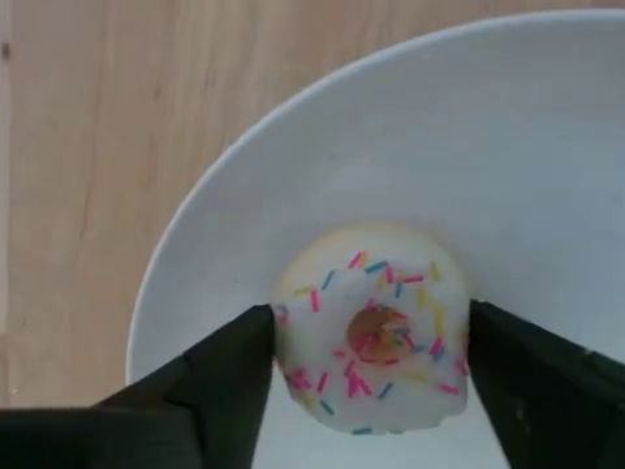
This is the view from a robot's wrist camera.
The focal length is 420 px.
Taking depth into account, what's the distance between the point at (242, 258) and the point at (539, 146)? I need it in centimeters. Format: JSON
=> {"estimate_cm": 7.1}
Find a pale pink donut and give the pixel. Format: JSON
=> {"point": [371, 330]}
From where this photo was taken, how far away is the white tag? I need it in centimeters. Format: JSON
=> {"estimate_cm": null}
